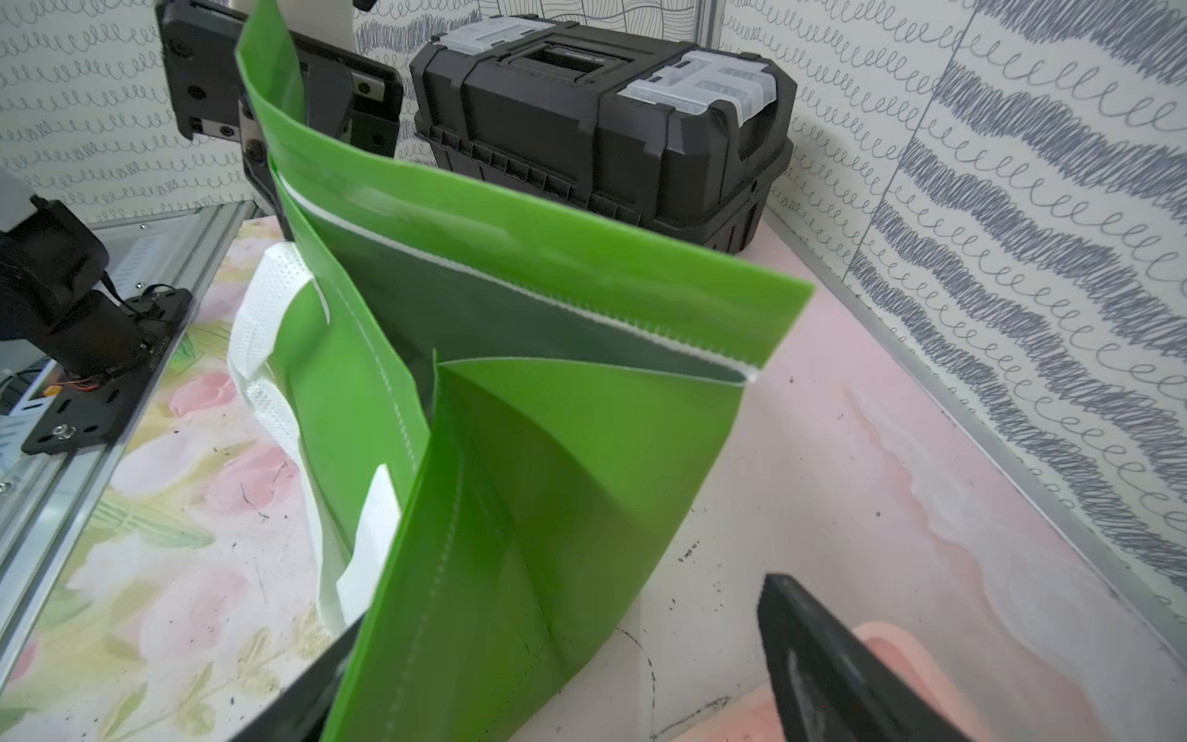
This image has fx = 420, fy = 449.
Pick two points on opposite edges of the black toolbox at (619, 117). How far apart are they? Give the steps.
Actual span ≈ 42.2 cm
Edges: (415, 57), (785, 167)
Span in pixels = sqrt((785 - 415)^2 + (167 - 57)^2) = 386 px
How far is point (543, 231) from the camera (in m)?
0.076
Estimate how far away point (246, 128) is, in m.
0.211
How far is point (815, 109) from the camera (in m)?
0.478
